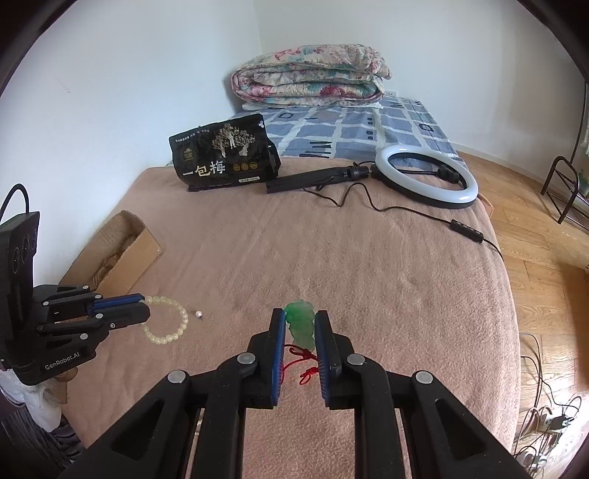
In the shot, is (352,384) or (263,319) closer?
(352,384)

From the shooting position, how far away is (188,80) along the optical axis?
2.159 feet

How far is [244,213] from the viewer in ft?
1.346

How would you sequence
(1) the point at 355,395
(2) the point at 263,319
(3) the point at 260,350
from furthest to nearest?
(2) the point at 263,319
(3) the point at 260,350
(1) the point at 355,395

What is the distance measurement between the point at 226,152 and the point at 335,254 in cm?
31.1

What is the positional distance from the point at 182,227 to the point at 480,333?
0.535m

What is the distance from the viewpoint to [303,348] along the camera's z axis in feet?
0.403

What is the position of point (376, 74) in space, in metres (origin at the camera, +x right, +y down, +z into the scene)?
(0.341, -0.776, 0.691)

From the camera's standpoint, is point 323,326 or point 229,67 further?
point 229,67

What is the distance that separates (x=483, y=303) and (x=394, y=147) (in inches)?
16.60

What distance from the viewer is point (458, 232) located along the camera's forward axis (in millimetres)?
320

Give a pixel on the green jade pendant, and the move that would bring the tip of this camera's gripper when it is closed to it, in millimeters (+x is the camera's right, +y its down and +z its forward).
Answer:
(301,324), offset (2, 1, -8)

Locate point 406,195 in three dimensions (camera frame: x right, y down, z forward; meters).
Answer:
(0.211, -0.117, 0.386)

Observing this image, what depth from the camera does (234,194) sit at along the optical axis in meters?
0.456

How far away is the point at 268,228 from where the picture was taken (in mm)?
376

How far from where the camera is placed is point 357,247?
12.94 inches

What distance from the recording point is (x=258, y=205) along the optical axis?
1.383 feet

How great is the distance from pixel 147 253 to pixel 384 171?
0.481 m
